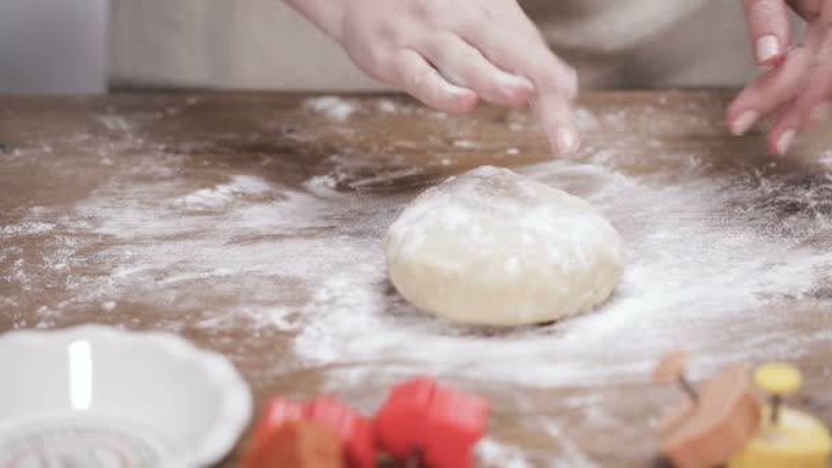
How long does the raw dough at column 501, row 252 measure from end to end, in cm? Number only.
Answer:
15.0
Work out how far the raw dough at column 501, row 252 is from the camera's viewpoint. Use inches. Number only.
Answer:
38.7
